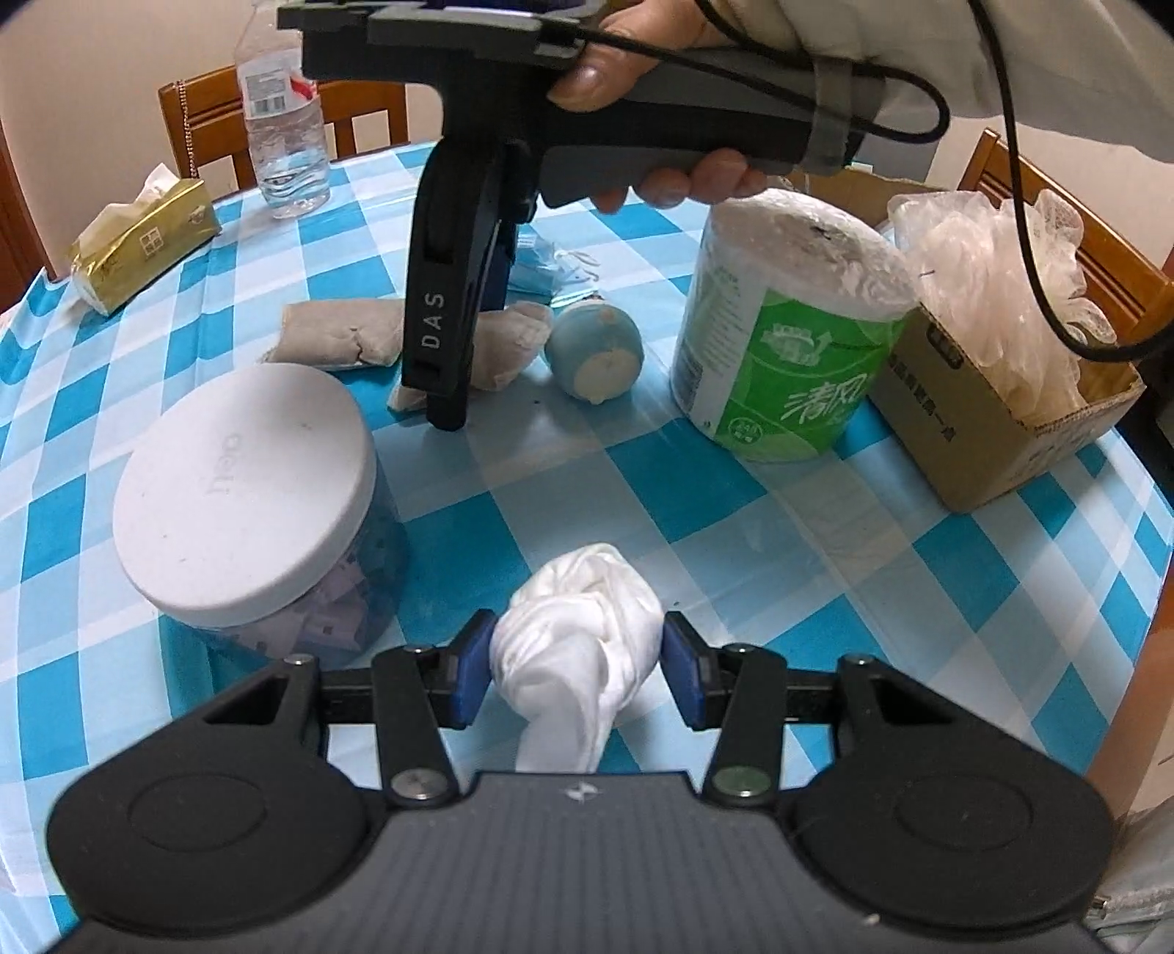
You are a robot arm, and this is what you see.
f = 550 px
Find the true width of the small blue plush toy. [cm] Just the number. 4.3
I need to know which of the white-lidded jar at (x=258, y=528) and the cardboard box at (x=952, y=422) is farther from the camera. cardboard box
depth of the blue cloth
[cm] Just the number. 20.7
